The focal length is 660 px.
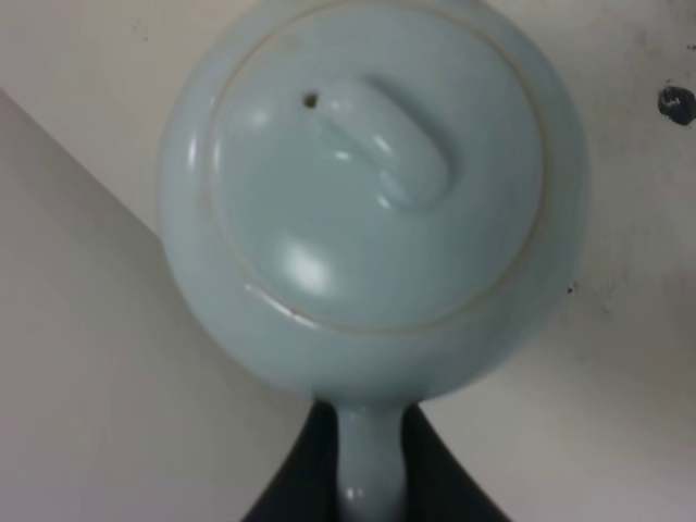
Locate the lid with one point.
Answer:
[376,179]

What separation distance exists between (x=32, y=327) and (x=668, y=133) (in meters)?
0.399

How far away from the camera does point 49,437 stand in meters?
0.400

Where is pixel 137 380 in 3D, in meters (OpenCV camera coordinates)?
(-0.133, 0.079, 0.426)

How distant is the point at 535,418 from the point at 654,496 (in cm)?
5.0

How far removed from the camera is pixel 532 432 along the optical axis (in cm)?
27.8

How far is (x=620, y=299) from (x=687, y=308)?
20 mm

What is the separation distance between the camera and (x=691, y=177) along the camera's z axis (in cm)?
16.9

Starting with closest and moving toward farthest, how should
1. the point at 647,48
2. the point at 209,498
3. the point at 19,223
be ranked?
the point at 647,48 → the point at 209,498 → the point at 19,223

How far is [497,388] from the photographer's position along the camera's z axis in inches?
10.97

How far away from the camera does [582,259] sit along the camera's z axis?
0.676 ft

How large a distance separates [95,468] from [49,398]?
0.054 m

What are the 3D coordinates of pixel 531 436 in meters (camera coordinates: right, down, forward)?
(0.078, 0.076, 0.281)

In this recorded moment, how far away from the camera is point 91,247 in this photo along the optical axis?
0.472 m

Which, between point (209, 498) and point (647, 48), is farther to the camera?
point (209, 498)

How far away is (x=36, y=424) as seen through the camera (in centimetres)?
40.3

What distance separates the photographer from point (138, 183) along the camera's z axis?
42.2cm

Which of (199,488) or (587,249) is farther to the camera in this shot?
(199,488)
